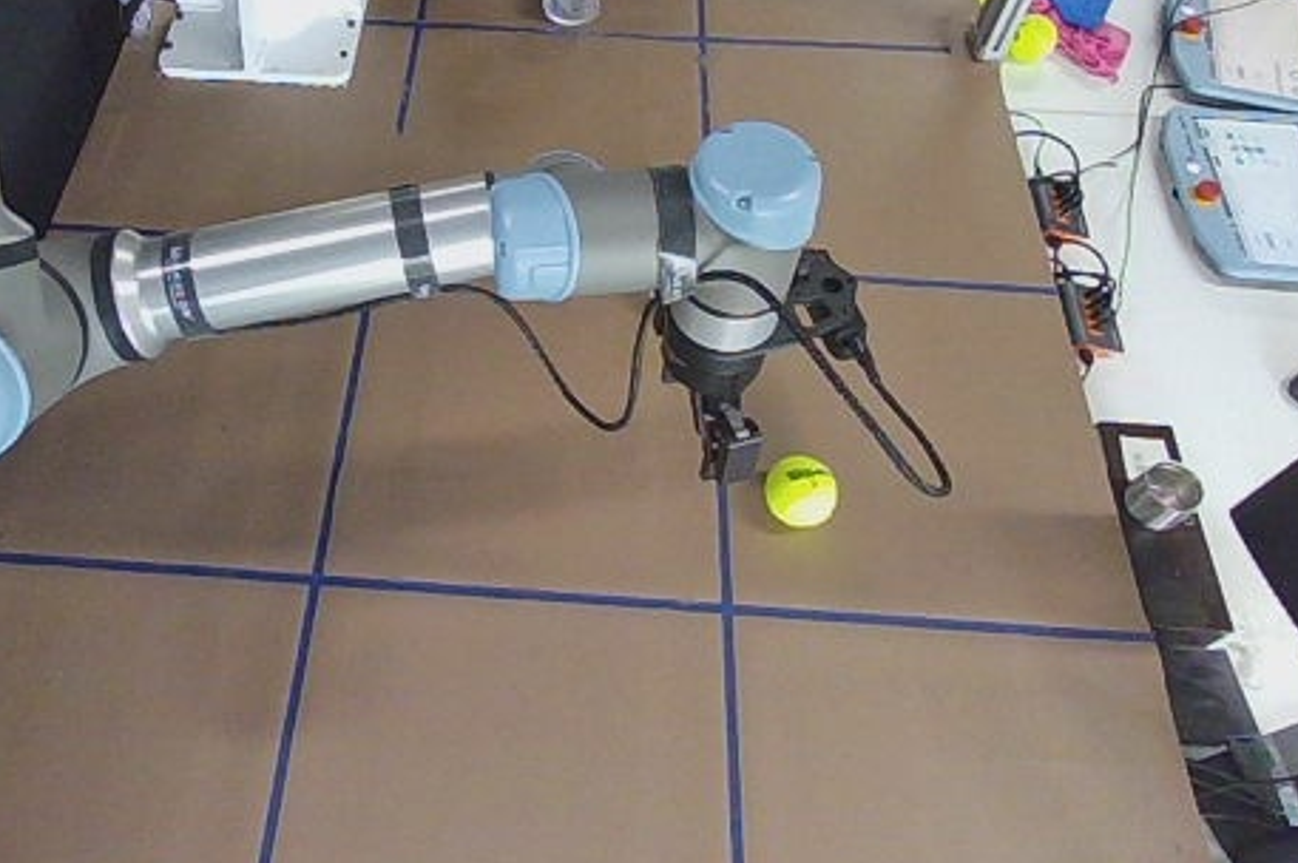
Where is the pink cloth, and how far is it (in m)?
(1106, 46), 1.580 m
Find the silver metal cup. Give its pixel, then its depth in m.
(1165, 495), 1.083 m
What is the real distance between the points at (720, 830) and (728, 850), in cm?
1.6
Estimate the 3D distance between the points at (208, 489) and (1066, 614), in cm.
85.0
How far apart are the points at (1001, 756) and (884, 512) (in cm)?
23.7
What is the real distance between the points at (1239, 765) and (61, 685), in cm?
112.0
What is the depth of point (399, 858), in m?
0.885
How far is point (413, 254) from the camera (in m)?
0.729
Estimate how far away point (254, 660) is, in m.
0.978
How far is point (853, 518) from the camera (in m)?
1.058
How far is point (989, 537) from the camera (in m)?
1.047
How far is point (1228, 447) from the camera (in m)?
1.215
